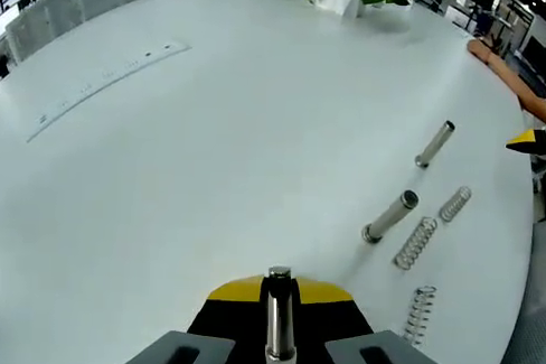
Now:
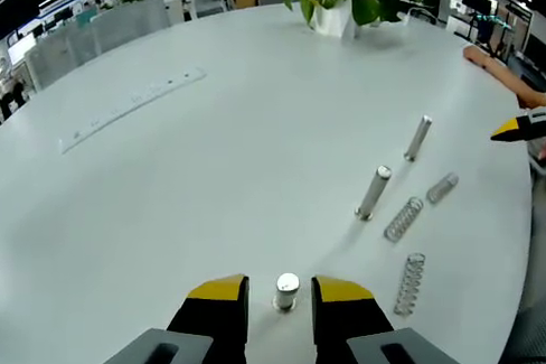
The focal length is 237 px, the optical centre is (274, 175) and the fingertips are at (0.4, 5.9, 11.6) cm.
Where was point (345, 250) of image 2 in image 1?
[353, 274]
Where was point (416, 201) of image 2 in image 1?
[430, 221]
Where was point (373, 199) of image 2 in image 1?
[388, 223]
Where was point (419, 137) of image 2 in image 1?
[436, 143]
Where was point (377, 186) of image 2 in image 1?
[397, 212]
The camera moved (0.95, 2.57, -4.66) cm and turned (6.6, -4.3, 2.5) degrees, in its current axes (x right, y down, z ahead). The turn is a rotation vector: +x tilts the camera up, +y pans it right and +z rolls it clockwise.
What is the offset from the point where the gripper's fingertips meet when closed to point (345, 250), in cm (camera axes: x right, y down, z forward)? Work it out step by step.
Match in image 1: (353, 274)
Lens distortion: too large to triangulate
Depth by eye ≈ 18.0 cm
Right of the camera ≈ 5.8 cm
Down from the camera ≈ 6.1 cm
Offset = (right, down, depth) - fingertips = (5.8, 6.1, 18.0) - (0.4, 5.9, 11.6) = (5.4, 0.2, 6.4) cm
Would closing now pinch that exact spot? no
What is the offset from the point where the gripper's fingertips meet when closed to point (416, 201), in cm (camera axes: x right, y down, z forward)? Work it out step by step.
Match in image 1: (430, 221)
Lens distortion: too large to triangulate
Depth by eye ≈ 20.2 cm
Right of the camera ≈ 14.0 cm
Down from the camera ≈ 2.5 cm
Offset = (right, down, depth) - fingertips = (14.0, 2.5, 20.2) - (0.4, 5.9, 11.6) = (13.6, -3.4, 8.6) cm
Would closing now pinch that exact spot? no
